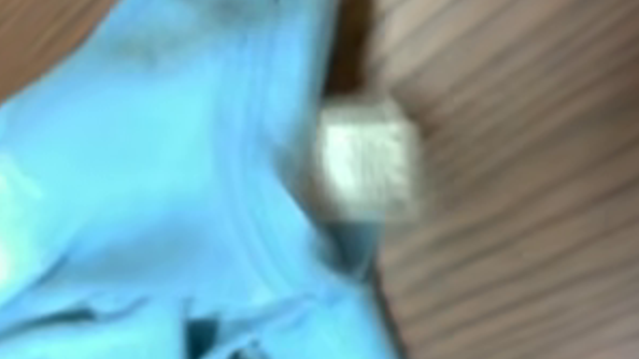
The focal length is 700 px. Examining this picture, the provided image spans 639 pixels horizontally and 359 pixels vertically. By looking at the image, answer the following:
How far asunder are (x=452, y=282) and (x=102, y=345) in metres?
0.126

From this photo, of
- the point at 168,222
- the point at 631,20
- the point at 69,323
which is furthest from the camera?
the point at 69,323

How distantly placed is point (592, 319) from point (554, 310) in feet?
0.037

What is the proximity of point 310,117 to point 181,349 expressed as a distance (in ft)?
0.321

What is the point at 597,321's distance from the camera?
22.2cm

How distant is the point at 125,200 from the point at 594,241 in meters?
0.146

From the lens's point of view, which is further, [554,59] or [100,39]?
[100,39]

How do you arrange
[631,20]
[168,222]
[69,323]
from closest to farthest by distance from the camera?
[631,20]
[168,222]
[69,323]

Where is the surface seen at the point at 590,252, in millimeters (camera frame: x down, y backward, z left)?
(22, -218, -80)

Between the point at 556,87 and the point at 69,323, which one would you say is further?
the point at 69,323

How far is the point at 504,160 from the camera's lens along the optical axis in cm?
21.7

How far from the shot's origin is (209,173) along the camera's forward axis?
21.2 centimetres

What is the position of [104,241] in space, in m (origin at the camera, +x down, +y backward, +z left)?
(0.022, -0.235, 0.075)

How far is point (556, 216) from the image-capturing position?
218 mm

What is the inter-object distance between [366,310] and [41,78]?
0.142m

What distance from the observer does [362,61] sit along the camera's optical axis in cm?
22.0

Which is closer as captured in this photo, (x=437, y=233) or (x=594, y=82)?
(x=594, y=82)

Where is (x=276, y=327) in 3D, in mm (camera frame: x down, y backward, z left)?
(50, -235, 15)

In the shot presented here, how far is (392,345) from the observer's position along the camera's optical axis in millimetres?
239

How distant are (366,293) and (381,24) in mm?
87

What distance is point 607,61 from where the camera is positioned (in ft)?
0.671

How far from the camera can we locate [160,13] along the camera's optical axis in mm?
222

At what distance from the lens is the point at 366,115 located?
22.0 cm
